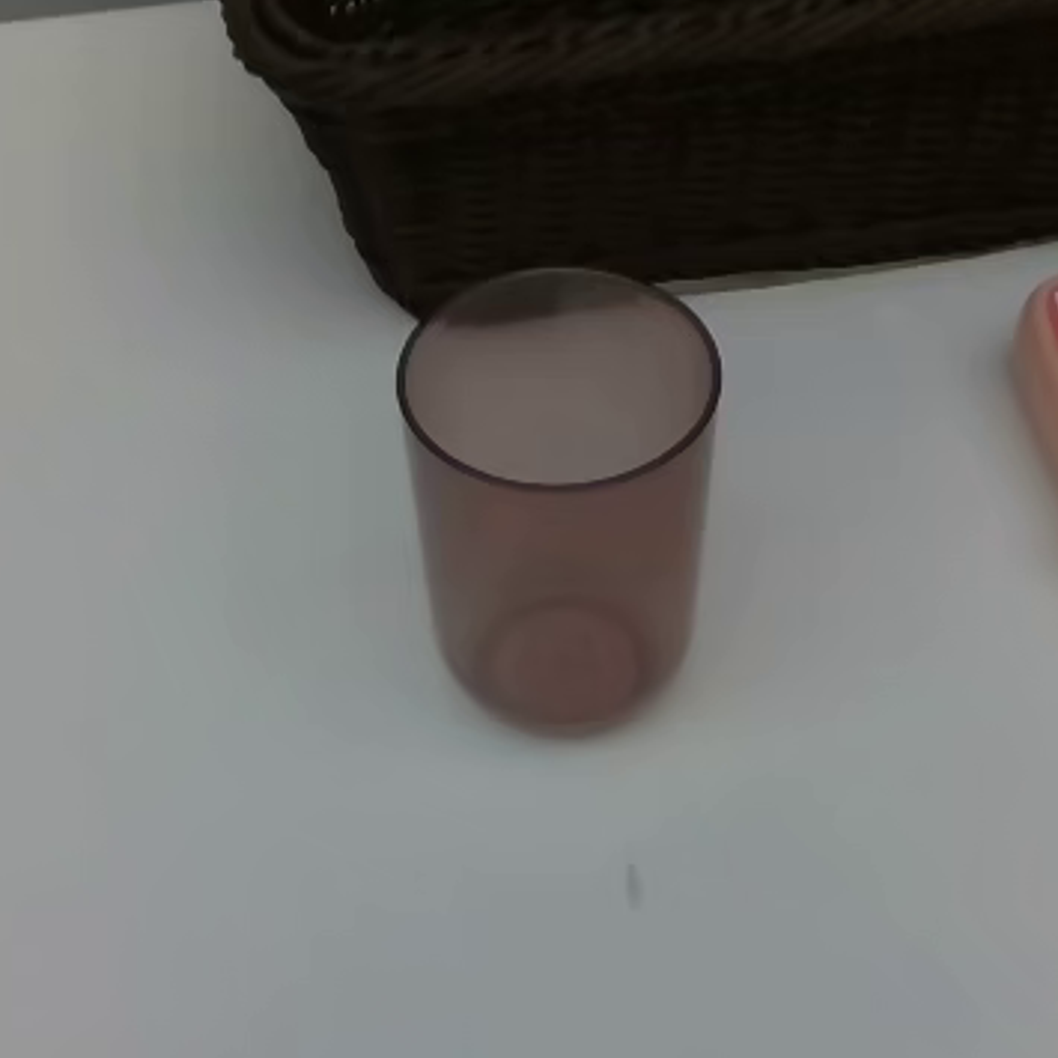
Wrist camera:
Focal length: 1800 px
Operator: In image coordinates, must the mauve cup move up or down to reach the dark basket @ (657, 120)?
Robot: Up.
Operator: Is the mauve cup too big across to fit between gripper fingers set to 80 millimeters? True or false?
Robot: False.
